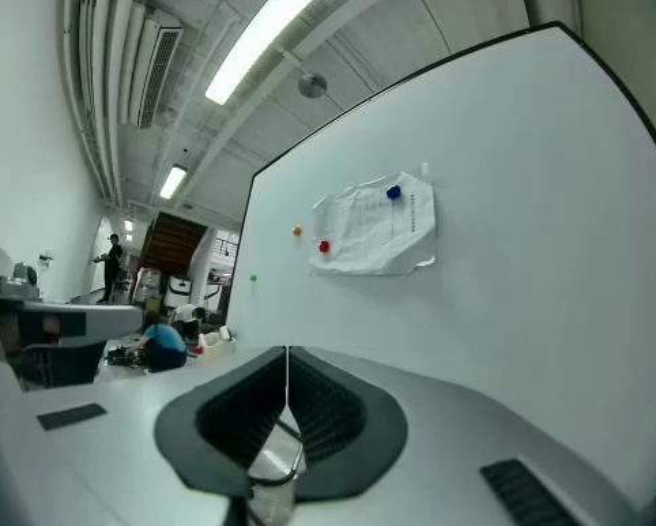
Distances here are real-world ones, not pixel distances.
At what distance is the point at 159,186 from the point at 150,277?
2.33 m

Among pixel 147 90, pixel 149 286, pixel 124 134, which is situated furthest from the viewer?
pixel 149 286

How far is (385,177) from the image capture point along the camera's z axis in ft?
1.44

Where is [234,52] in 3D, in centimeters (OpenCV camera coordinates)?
(-54.7, -136.4, 83.8)

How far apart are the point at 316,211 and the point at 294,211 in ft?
0.33

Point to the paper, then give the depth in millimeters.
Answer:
(377,225), 431 millimeters

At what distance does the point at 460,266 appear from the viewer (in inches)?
12.51

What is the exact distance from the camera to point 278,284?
1.972 ft

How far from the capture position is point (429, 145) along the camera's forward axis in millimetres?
382

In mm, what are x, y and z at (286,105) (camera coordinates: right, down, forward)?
(-345, -1486, 1586)

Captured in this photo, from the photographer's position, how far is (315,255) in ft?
1.73

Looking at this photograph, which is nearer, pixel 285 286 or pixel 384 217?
pixel 384 217

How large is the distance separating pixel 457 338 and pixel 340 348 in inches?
8.67

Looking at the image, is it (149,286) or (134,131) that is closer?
(134,131)

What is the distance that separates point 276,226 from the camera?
2.208 feet

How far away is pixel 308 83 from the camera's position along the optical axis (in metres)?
1.10

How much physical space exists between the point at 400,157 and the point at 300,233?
1.094 ft

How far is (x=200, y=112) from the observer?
149.2 cm
